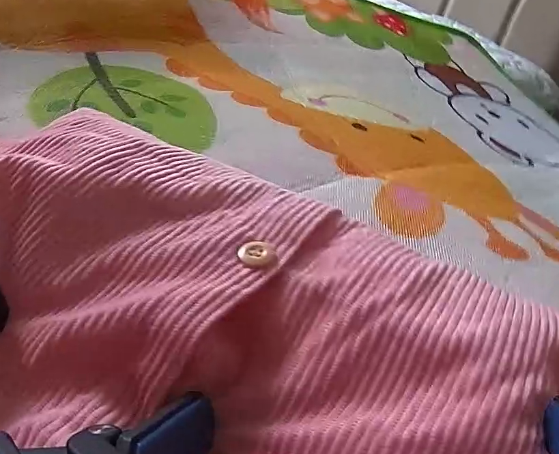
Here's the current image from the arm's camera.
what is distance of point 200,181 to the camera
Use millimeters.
167 mm.
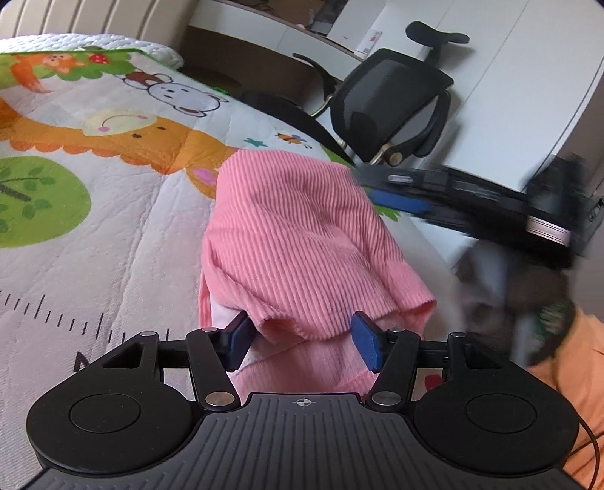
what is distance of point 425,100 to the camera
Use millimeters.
752 mm.
